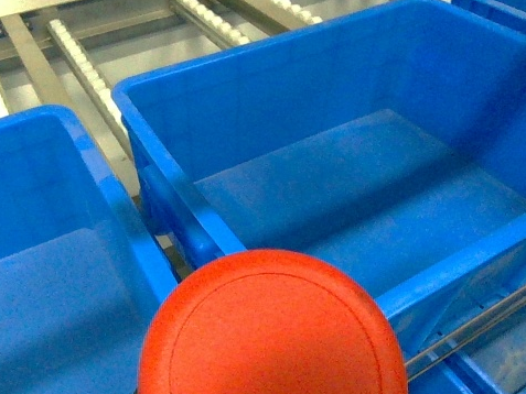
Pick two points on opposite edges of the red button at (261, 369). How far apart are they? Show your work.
True size ≈ 4.0 cm
Edge pixels: (139, 369), (405, 369)
Size in pixels = 405 − 139 = 266 px
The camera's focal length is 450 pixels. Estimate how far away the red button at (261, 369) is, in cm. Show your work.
Distance = focal length × true size ÷ size in pixels = 450 × 4.0 ÷ 266 = 6.8 cm
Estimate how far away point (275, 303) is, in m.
0.066
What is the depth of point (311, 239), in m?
0.507
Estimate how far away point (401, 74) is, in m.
0.613
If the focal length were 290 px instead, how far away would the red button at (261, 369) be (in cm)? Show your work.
Distance = focal length × true size ÷ size in pixels = 290 × 4.0 ÷ 266 = 4.4 cm
